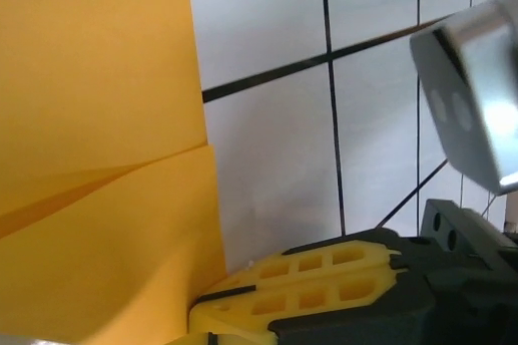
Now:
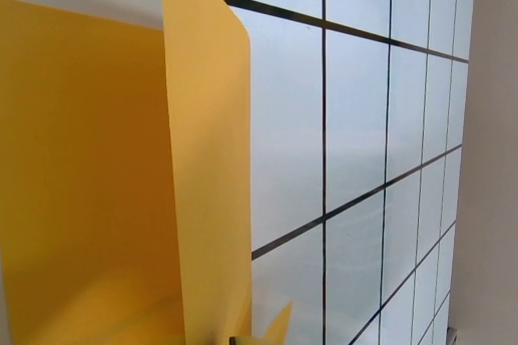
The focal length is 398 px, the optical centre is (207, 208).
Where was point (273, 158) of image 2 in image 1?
out of view
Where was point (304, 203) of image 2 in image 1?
[295, 29]
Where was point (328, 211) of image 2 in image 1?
[335, 48]
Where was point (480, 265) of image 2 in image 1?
out of view
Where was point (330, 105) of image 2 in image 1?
out of view
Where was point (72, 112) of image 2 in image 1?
out of view
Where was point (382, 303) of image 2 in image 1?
[420, 181]
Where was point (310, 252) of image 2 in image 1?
[311, 100]
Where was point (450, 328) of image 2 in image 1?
[508, 222]
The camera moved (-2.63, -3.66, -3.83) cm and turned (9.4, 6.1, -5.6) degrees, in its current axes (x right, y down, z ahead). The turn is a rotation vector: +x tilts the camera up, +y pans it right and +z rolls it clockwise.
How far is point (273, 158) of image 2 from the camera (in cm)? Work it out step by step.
Match in image 1: out of view, so can't triangulate
Depth by eye ≈ 17.4 cm
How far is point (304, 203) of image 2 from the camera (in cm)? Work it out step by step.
Match in image 1: (295, 29)
Lens distortion: small
Without the rotation = (295, 29) rotated by (-9.4, -6.1, 5.6) degrees = (260, 112)
Shift in y = 112 - 203 = -91 px
Pixels from centre = 112 - 208 = -96 px
Depth = (focal length · move down - pixels from centre · move ahead) / shift = (398 · (-3.66) - (-96) · (-3.83)) / (-91) = (-1456.68 - 367.68) / (-91) = -1824.36 / (-91) = 20.0 cm
